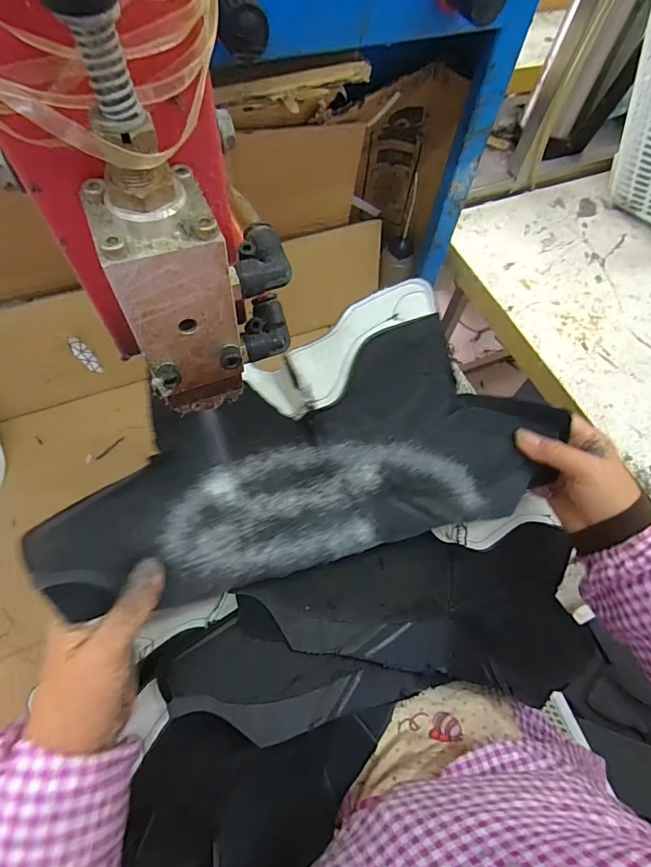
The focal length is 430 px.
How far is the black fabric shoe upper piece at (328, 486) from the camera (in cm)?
32.8
